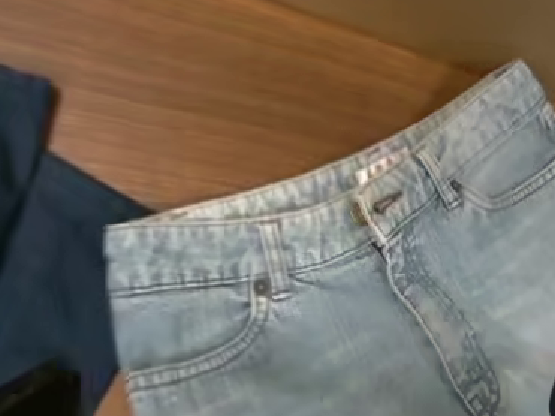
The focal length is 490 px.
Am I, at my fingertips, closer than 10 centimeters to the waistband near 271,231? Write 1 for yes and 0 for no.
0

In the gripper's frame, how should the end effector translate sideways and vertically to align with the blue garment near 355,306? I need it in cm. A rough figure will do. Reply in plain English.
It's 2 centimeters to the right and 13 centimeters down.

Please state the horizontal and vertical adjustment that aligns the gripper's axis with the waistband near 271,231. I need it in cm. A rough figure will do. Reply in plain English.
To center the waistband near 271,231 on the tool axis, the gripper moves 3 centimeters to the left and 8 centimeters down.

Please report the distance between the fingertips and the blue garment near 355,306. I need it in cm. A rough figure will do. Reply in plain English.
24 centimeters, roughly.

